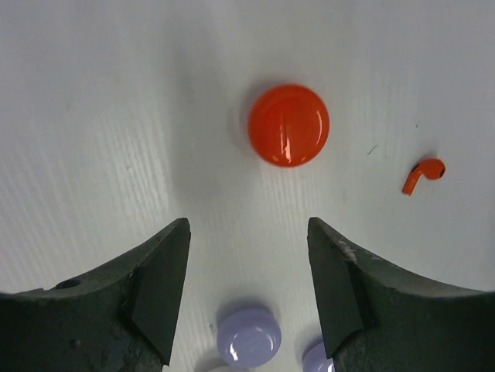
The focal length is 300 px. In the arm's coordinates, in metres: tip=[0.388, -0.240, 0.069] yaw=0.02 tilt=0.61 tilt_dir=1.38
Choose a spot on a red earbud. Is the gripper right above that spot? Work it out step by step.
Red earbud: pixel (431, 168)
Going straight down, the gripper lands at: (236, 191)
Gap right in the picture ≈ 0.134 m
Gap up in the picture ≈ 0.012 m
Picture right, in the arm's axes = (cos(yaw), sin(yaw)) = (cos(0.02), sin(0.02)) = (1.000, 0.020)
Picture up, in the arm's axes = (-sin(yaw), cos(yaw)) = (-0.020, 1.000)
Move = gap right × picture right + gap up × picture up = 0.134 × (1.000, 0.020) + 0.012 × (-0.020, 1.000) = (0.134, 0.015) m
Target = tip + move = (0.388, -0.240) + (0.134, 0.015) = (0.522, -0.225) m
Distance to move = √(0.134² + 0.015²) = 0.135 m
Lined up (within 0.02 m)? 0.135 ≥ 0.02, so no
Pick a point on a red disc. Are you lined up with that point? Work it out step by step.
Red disc: pixel (289, 119)
Going straight down, the gripper lands at: (236, 191)
Gap right in the picture ≈ 0.030 m
Gap up in the picture ≈ 0.047 m
Picture right, in the arm's axes = (cos(yaw), sin(yaw)) = (cos(0.02), sin(0.02)) = (1.000, 0.020)
Picture up, in the arm's axes = (-sin(yaw), cos(yaw)) = (-0.020, 1.000)
Move = gap right × picture right + gap up × picture up = 0.030 × (1.000, 0.020) + 0.047 × (-0.020, 1.000) = (0.029, 0.048) m
Target = tip + move = (0.388, -0.240) + (0.029, 0.048) = (0.417, -0.192) m
Distance to move = √(0.029² + 0.048²) = 0.056 m
Lined up (within 0.02 m)? 0.056 ≥ 0.02, so no
